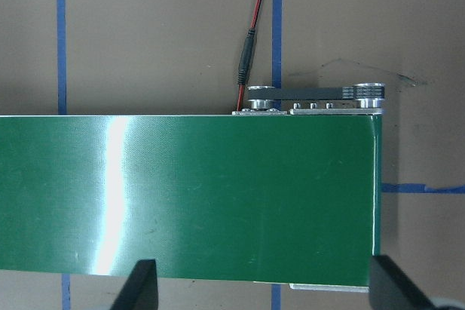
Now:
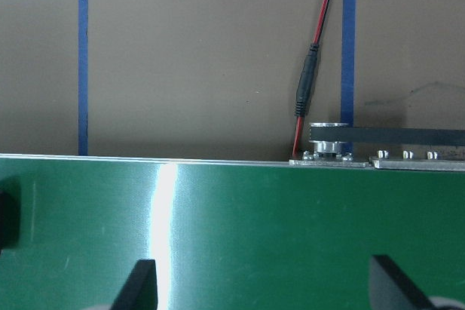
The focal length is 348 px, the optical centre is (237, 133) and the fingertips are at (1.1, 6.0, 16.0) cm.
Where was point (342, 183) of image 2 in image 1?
[268, 126]
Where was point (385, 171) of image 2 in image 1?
[297, 116]
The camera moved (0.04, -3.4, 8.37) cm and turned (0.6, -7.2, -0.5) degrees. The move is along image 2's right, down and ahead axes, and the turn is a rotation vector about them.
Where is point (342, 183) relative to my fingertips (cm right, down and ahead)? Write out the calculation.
Match in image 1: (268, 126)
Lens distortion: small
Without the rotation = (268, 126) rotated by (-0.6, 7.2, 0.5) degrees = (313, 130)
Shift in y = 130 - 183 = -53 px
Pixels from centre = 130 - 133 = -3 px
Depth = (focal length × move down - pixels from centre × move ahead) / shift = (348 × (-3.4) - (-3) × 8.37) / (-53) = (-1183.2 - (-25.11)) / (-53) = -1158.09 / (-53) = 21.9 cm
Right of the camera = (x - centre x) × depth / focal length = (342 - 237) × 21.9 / 348 = 6.6 cm
Down from the camera = (y - centre y) × depth / focal length = (183 - 133) × 21.9 / 348 = 3.1 cm
Offset = (right, down, depth) - fingertips = (6.6, 3.1, 21.9) - (1.1, 6.0, 16.0) = (5.5, -2.9, 5.9) cm
Would closing now pinch that exact spot? no
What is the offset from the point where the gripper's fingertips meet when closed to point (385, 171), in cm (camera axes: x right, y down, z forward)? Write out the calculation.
Match in image 1: (297, 116)
Lens distortion: small
Without the rotation = (297, 116) rotated by (-0.6, 7.2, 0.5) degrees = (343, 120)
Shift in y = 120 - 171 = -51 px
Pixels from centre = 120 - 133 = -13 px
Depth = (focal length × move down - pixels from centre × move ahead) / shift = (348 × (-3.4) - (-13) × 8.37) / (-51) = (-1183.2 - (-108.81)) / (-51) = -1074.39 / (-51) = 21.1 cm
Right of the camera = (x - centre x) × depth / focal length = (385 - 237) × 21.1 / 348 = 9.0 cm
Down from the camera = (y - centre y) × depth / focal length = (171 - 133) × 21.1 / 348 = 2.3 cm
Offset = (right, down, depth) - fingertips = (9.0, 2.3, 21.1) - (1.1, 6.0, 16.0) = (7.9, -3.7, 5.1) cm
Would closing now pinch that exact spot? no
